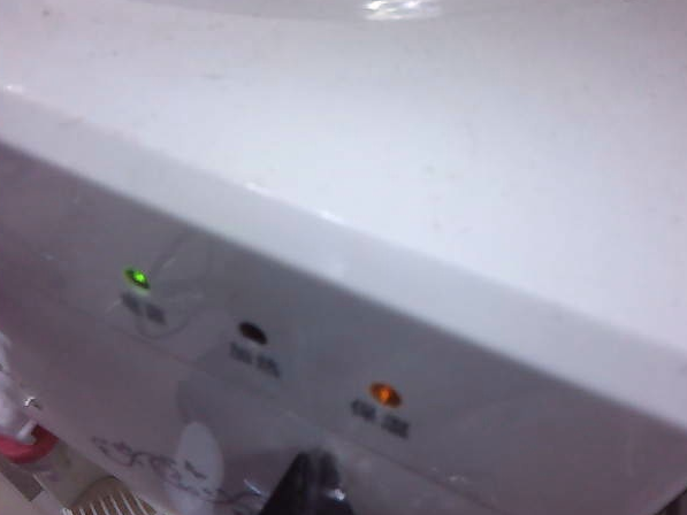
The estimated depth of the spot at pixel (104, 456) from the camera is 18.0 centimeters.
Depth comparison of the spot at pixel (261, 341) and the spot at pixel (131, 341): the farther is the spot at pixel (131, 341).
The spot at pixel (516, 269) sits 6.6 centimeters from the camera.
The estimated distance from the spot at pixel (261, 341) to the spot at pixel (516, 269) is 4.3 centimeters.
